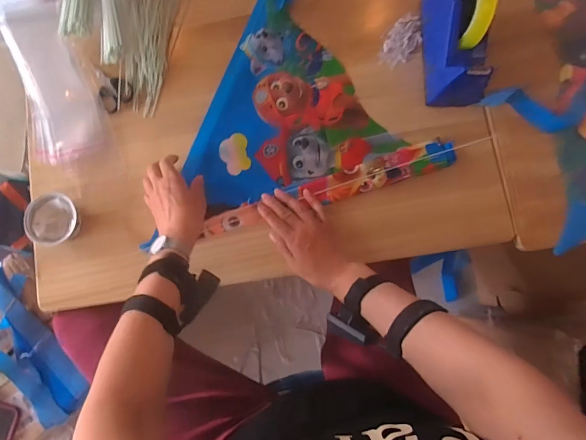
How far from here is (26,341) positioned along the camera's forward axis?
73.9cm

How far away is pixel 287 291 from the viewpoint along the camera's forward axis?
1.15 meters

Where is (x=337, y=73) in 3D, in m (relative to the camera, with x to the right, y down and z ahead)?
(0.074, -0.259, 0.685)

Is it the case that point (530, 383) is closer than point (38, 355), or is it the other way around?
point (530, 383)

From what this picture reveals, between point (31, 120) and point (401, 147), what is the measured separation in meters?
0.65

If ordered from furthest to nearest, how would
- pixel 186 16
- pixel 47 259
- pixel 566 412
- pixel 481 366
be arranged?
1. pixel 186 16
2. pixel 47 259
3. pixel 481 366
4. pixel 566 412

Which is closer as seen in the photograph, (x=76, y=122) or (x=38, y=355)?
(x=76, y=122)

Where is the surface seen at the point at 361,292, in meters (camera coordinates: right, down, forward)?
(0.090, 0.100, 0.522)

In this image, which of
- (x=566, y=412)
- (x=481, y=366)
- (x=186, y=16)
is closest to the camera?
(x=566, y=412)

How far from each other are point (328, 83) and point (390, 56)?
5.00 inches

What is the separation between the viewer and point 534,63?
76.4 cm

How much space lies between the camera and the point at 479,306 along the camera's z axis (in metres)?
1.20

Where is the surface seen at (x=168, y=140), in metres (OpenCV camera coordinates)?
(-0.217, -0.137, 0.629)

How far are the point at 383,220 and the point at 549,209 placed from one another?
10.87 inches

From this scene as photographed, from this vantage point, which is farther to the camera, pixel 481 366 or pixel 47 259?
pixel 47 259

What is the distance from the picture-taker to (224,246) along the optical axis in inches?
23.99

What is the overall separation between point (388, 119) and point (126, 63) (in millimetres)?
480

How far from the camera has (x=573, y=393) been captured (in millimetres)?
715

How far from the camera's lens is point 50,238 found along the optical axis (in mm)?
563

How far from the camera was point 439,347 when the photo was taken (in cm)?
43.0

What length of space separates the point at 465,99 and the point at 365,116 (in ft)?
0.55

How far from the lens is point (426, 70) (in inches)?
27.50

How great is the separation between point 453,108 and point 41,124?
71.7 centimetres
